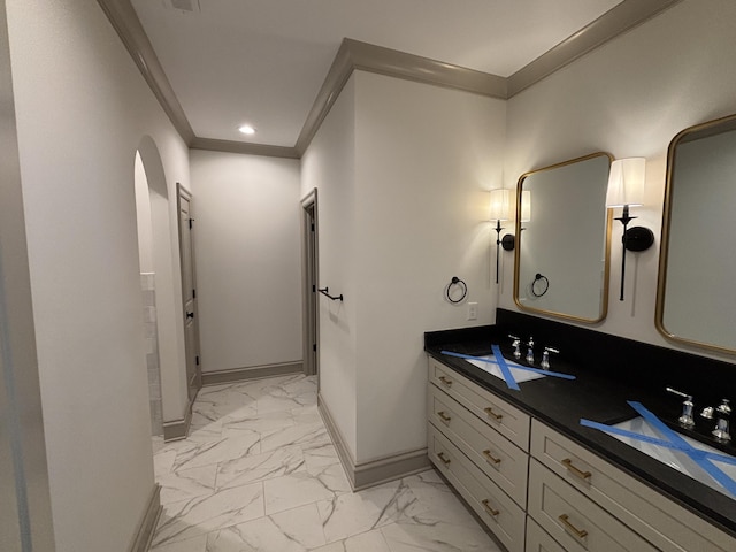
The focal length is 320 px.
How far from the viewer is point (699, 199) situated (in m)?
1.36

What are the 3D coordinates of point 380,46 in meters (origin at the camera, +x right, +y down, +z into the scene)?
(0.07, -1.33, 1.87)

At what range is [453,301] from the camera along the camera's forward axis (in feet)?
7.41

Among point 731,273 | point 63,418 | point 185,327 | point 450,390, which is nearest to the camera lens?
point 63,418

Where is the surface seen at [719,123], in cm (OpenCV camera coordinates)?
(141, -61, 129)

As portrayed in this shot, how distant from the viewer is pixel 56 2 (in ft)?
3.53

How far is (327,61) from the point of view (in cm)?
203

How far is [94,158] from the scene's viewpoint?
132 centimetres

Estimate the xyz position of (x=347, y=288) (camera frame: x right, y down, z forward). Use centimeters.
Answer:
(-14, 8, 219)

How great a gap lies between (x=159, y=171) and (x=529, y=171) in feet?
8.65

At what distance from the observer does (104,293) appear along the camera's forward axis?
138 cm

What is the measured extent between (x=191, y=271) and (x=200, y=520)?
7.35 feet

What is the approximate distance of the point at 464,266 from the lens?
227cm

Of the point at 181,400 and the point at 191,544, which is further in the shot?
the point at 181,400

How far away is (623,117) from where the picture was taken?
162cm

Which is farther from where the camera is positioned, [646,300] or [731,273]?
[646,300]

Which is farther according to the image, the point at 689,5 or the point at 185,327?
the point at 185,327

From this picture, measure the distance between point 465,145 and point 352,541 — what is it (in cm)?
249

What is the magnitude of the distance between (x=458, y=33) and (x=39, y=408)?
2283 mm

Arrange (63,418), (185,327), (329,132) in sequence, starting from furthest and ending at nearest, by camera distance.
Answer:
(185,327), (329,132), (63,418)

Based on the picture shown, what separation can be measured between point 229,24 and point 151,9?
36 cm

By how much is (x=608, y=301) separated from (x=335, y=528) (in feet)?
6.42

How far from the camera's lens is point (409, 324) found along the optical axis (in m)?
2.15
